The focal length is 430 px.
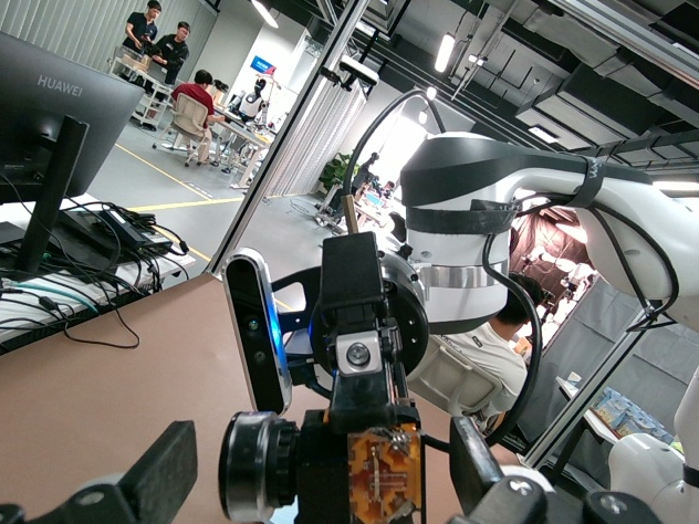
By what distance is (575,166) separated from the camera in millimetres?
416

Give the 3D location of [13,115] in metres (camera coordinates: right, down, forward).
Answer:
(-0.596, -0.260, 0.762)

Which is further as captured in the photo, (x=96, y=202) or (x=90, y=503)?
(x=96, y=202)

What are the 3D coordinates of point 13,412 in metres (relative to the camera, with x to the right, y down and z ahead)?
(-0.464, 0.209, 0.590)

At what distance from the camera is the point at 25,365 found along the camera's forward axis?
2.198ft

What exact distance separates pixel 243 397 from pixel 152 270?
1.533 feet

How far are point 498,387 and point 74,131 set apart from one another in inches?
67.75

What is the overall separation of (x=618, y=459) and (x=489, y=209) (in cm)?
64.2

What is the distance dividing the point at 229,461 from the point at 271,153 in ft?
3.970

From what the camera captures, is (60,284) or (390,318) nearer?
(390,318)

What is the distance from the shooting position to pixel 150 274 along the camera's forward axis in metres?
1.129

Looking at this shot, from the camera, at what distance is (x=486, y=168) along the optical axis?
0.387 meters

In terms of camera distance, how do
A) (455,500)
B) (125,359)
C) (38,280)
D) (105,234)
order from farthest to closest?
(105,234) > (455,500) > (38,280) > (125,359)

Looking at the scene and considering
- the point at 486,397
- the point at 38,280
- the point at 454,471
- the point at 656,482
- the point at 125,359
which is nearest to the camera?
the point at 454,471

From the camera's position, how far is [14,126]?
77.4 cm

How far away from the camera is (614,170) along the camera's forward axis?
1.434 feet

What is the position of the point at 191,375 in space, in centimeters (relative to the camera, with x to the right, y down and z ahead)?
(-31.9, 22.9, 86.5)

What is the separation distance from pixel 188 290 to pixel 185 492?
110.8cm

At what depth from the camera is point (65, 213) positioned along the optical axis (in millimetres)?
1043

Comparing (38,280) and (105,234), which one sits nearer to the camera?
(38,280)

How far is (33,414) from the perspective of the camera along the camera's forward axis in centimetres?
60.3

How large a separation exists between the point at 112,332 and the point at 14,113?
0.430 metres

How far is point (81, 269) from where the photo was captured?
954mm
